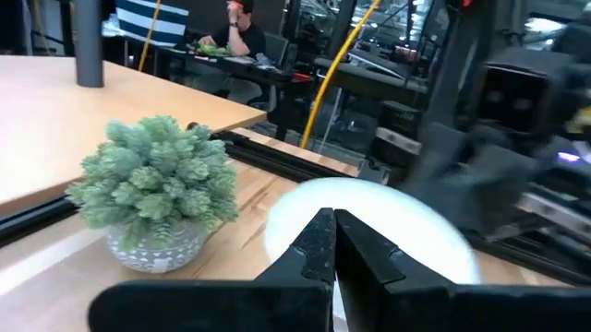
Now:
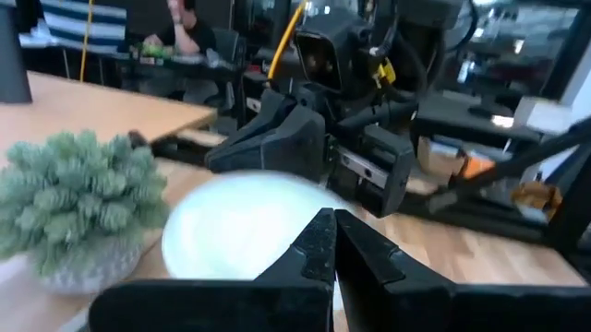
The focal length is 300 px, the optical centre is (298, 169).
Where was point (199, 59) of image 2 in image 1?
[249, 62]
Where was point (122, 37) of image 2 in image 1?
[181, 35]
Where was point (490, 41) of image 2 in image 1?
hidden
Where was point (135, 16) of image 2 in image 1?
[194, 15]
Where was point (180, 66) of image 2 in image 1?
[231, 67]
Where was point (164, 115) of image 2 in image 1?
[220, 112]
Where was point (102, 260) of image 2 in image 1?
[174, 243]
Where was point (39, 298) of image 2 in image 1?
[112, 269]
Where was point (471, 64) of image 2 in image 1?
hidden
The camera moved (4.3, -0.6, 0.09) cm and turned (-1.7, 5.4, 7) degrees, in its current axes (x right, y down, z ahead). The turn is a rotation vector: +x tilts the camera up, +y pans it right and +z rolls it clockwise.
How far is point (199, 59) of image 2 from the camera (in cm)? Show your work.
In image 1: (249, 62)
Lens distortion: small
With the camera's turn undone = (249, 62) rotated by (1.7, -5.4, -7) degrees = (205, 58)
Disparity in x = 205 - 199 = 6 px, too small to triangulate
Depth ≈ 195.9 cm
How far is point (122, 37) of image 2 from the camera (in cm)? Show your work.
In image 1: (181, 35)
Lens distortion: small
With the camera's turn undone = (181, 35) rotated by (1.7, -5.4, -7) degrees = (128, 36)
Disparity in x = 128 - 122 = 6 px, too small to triangulate
Depth ≈ 190.8 cm
